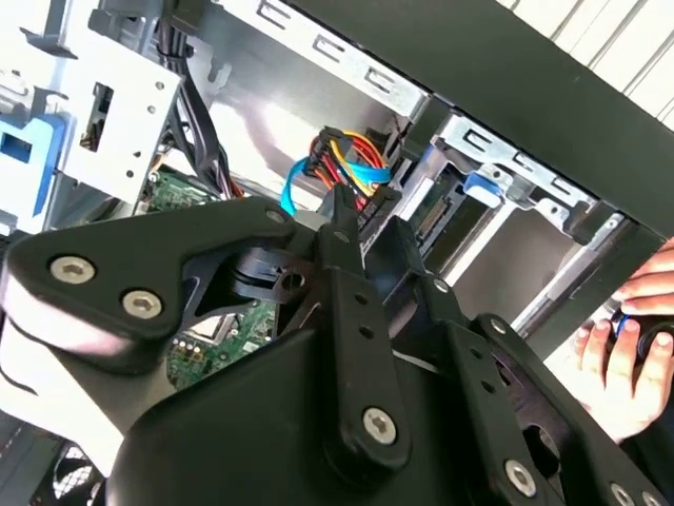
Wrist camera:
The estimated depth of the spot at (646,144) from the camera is 16.9 cm.
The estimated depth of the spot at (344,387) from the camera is 6.7 cm.
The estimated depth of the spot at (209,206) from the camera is 10.0 cm.
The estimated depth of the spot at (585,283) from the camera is 19.8 cm.
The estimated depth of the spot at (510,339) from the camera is 11.4 cm.
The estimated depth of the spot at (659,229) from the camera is 18.6 cm.
